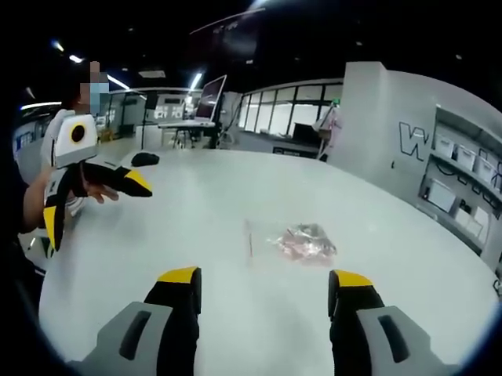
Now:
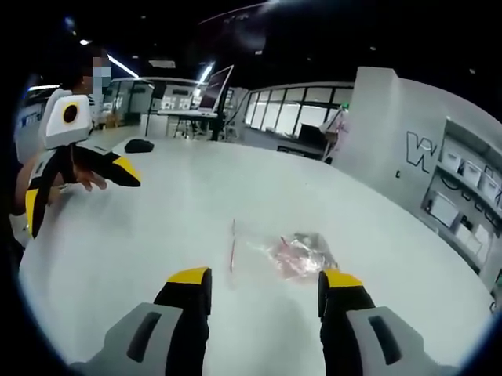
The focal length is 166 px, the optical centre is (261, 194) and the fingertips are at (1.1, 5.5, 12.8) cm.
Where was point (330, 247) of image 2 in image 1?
[328, 235]
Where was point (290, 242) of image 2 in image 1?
[294, 233]
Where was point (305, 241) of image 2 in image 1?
[307, 231]
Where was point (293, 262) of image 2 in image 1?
[298, 247]
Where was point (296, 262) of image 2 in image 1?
[301, 247]
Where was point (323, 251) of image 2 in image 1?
[322, 238]
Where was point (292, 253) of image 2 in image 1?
[297, 240]
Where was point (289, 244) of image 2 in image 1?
[293, 234]
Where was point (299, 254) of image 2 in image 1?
[302, 241]
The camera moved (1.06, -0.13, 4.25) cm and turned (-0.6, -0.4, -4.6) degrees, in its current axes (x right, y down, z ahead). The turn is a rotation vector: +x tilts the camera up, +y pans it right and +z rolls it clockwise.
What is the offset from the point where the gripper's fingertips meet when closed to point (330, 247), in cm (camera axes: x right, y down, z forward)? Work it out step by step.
In image 1: (328, 235)
Lens distortion: small
Without the rotation = (328, 235) rotated by (0.6, 0.4, 4.6) degrees = (326, 239)
Shift in y = 239 − 247 = -8 px, too small to triangulate
Estimated depth ≈ 23.1 cm
Right of the camera ≈ 10.7 cm
Down from the camera ≈ 8.1 cm
From the fingertips = (right, down, depth) − fingertips = (10.7, 8.1, 23.1) − (1.1, 5.5, 12.8) = (9.6, 2.6, 10.3) cm
Between the fingers? no
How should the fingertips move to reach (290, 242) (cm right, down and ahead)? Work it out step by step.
In image 1: (294, 233)
Lens distortion: small
Without the rotation = (294, 233) rotated by (0.6, 0.4, 4.6) degrees = (292, 234)
Shift in y = 234 − 242 = -8 px, too small to triangulate
Estimated depth ≈ 19.8 cm
Right of the camera ≈ 3.6 cm
Down from the camera ≈ 6.0 cm
From the fingertips = (right, down, depth) − fingertips = (3.6, 6.0, 19.8) − (1.1, 5.5, 12.8) = (2.5, 0.5, 7.0) cm
Between the fingers? no
